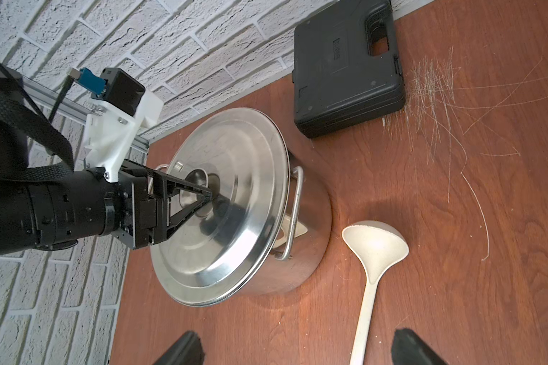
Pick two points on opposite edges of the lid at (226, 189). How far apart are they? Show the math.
Actual span ≈ 25.3 cm
Edges: (201, 305), (244, 108)
Span in the image = √((244 - 201)² + (305 - 108)²) = 202 px
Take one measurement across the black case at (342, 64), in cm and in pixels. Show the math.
Actual span ≈ 19.1 cm
Edges: (292, 73), (398, 55)
Span in the image = √((398 - 292)² + (73 - 55)²) = 108 px
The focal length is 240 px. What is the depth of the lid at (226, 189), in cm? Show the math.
Distance from the camera = focal length · actual span / span in the image = 240 · 25.3 / 202 = 30.1 cm
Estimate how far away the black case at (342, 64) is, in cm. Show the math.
Distance from the camera = focal length · actual span / span in the image = 240 · 19.1 / 108 = 42.4 cm
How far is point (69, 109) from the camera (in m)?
0.691
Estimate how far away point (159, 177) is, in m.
0.276
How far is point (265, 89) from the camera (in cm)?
58.9
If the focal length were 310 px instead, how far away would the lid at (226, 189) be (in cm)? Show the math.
Distance from the camera = focal length · actual span / span in the image = 310 · 25.3 / 202 = 38.8 cm
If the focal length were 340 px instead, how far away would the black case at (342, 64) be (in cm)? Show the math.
Distance from the camera = focal length · actual span / span in the image = 340 · 19.1 / 108 = 60.1 cm
